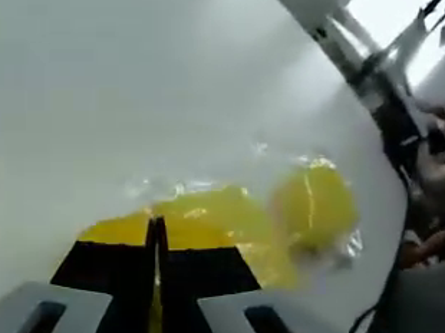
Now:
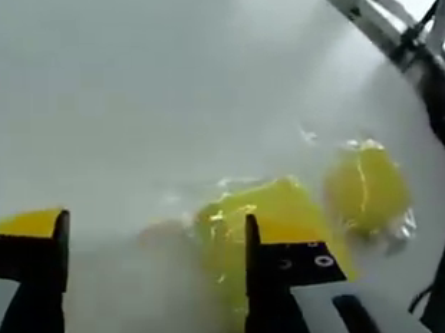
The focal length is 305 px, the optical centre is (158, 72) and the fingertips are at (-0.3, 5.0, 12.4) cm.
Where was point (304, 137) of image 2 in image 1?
[257, 148]
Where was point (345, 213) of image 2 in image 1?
[290, 226]
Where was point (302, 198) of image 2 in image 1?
[250, 207]
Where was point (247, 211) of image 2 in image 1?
[196, 214]
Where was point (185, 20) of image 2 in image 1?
[149, 20]
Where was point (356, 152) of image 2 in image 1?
[306, 168]
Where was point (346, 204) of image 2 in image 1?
[292, 217]
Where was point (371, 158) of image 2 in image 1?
[321, 175]
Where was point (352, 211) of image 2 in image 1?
[298, 225]
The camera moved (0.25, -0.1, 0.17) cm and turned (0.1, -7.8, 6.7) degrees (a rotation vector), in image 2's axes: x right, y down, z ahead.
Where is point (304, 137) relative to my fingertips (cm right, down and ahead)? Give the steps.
In image 1: (257, 148)
Lens distortion: too large to triangulate
Estimated depth ≈ 25.5 cm
Right of the camera ≈ 13.6 cm
Down from the camera ≈ 6.0 cm
From the fingertips = (right, down, depth) - fingertips = (13.6, 6.0, 25.5) - (-0.3, 5.0, 12.4) = (13.9, 1.0, 13.1) cm
Between the fingers? no
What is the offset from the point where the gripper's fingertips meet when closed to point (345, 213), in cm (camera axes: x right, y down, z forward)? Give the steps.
In image 1: (290, 226)
Lens distortion: too large to triangulate
Estimated depth ≈ 19.2 cm
Right of the camera ≈ 15.1 cm
Down from the camera ≈ 11.3 cm
From the fingertips = (right, down, depth) - fingertips = (15.1, 11.3, 19.2) - (-0.3, 5.0, 12.4) = (15.4, 6.3, 6.8) cm
Between the fingers? no
